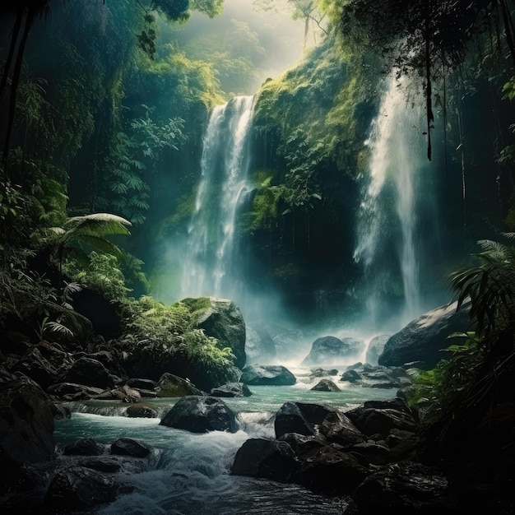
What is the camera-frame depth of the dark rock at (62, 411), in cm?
648.0
